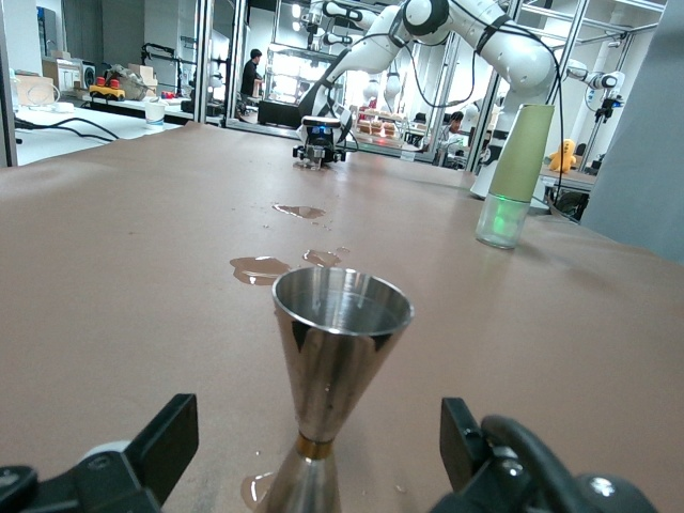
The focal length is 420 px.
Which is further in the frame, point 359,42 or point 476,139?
point 476,139

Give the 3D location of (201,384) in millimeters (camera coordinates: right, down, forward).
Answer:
(-91, 78, 261)

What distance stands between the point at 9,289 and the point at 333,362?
325 mm

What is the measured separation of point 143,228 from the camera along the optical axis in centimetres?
49.6

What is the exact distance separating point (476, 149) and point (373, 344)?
6.055 ft

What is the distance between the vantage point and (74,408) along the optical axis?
22.4 centimetres

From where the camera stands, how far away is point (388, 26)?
131.4 cm

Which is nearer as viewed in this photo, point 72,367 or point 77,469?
point 77,469

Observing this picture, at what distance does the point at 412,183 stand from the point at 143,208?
82.0 cm

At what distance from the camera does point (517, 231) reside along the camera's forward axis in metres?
0.705

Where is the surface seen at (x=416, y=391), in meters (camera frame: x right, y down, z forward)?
(0.051, 0.093, 0.294)

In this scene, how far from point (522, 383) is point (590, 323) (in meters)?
0.196

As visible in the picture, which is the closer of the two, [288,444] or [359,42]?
[288,444]

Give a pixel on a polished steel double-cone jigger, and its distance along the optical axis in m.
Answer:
[335, 375], 0.130 m

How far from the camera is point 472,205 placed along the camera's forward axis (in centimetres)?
104.6

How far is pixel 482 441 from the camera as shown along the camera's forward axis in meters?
0.118

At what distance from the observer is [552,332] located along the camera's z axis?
0.425 m

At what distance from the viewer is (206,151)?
3.639 ft
